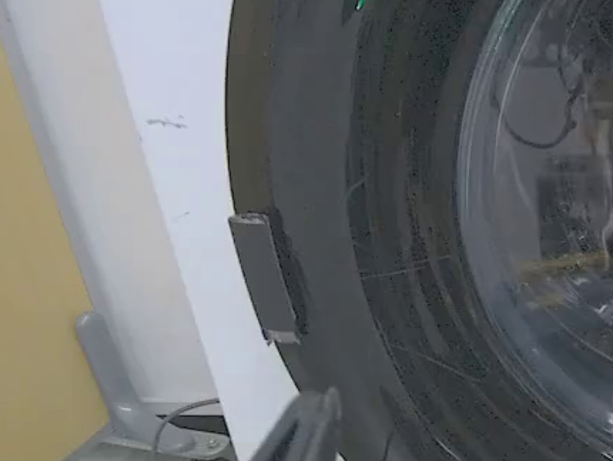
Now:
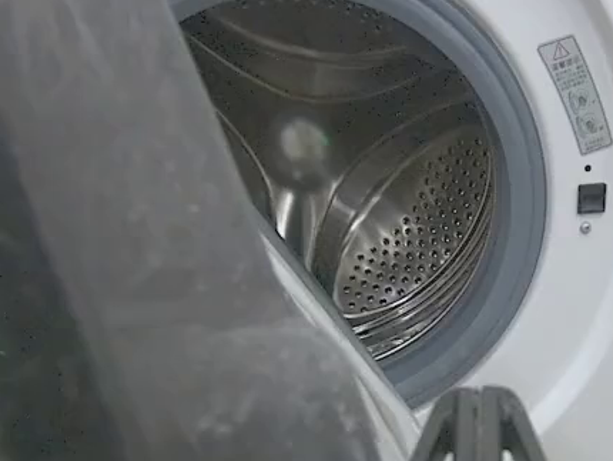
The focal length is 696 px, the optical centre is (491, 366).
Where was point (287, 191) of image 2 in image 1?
out of view
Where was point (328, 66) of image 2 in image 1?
out of view
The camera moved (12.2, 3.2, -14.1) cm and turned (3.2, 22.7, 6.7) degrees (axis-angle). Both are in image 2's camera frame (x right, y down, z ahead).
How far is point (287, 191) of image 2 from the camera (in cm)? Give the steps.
Same point in image 1: out of view, so can't triangulate
Depth by eye ≈ 81.0 cm
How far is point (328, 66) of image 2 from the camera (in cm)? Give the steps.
Same point in image 1: out of view, so can't triangulate
Depth by eye ≈ 75.0 cm
